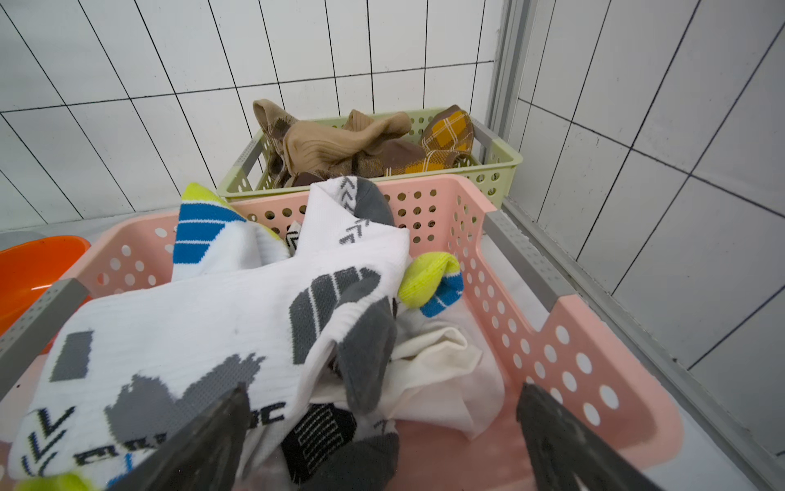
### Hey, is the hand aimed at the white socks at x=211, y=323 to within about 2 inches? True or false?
false

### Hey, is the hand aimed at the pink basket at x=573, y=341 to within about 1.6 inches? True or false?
false

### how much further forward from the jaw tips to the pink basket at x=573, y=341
That'd be 1.6 inches.

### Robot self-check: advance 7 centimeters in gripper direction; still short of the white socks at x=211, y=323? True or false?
false

